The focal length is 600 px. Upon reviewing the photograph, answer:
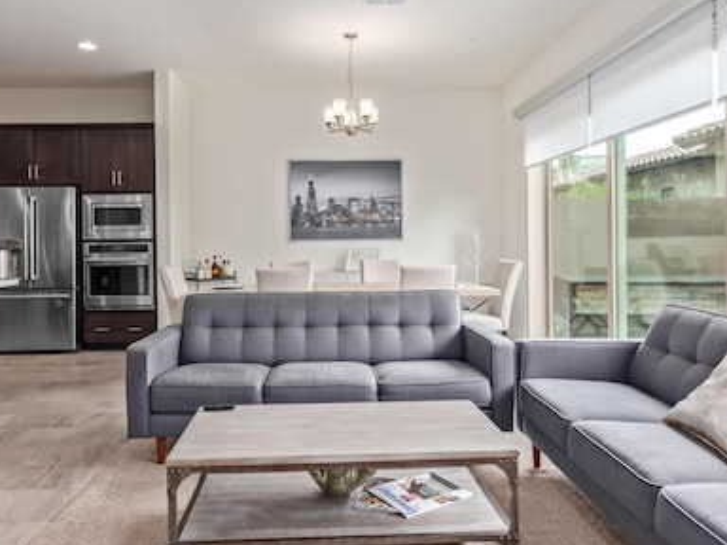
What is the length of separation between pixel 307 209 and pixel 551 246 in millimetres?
2644

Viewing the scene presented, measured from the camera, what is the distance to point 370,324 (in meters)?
3.68

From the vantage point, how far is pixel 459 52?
5523mm

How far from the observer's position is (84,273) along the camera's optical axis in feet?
19.9

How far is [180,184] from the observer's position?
20.7 ft

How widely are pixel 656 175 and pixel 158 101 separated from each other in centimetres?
450

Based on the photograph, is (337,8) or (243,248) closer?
(337,8)

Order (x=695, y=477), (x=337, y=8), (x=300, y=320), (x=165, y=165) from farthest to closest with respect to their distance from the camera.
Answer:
(x=165, y=165) > (x=337, y=8) > (x=300, y=320) > (x=695, y=477)

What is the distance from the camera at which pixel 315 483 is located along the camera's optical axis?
2.38 m

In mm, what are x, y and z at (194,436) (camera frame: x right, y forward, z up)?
(-617, 2190, -590)

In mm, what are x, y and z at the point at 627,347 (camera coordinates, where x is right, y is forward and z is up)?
(1327, 3150, -372)

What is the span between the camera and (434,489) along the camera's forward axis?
2.30 metres

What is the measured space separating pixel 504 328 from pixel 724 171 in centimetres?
213

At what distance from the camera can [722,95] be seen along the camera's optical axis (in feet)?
9.89

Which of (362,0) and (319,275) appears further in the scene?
(319,275)

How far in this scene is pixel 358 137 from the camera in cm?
686

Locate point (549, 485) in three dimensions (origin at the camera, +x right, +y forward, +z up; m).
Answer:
(0.85, 2.87, -0.97)

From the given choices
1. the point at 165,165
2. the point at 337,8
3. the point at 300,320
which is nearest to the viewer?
the point at 300,320

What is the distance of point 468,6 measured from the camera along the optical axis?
14.5 ft

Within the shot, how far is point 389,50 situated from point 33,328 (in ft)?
14.6

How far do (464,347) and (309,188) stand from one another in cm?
370

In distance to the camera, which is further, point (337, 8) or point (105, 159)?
point (105, 159)

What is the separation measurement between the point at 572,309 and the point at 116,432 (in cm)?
396
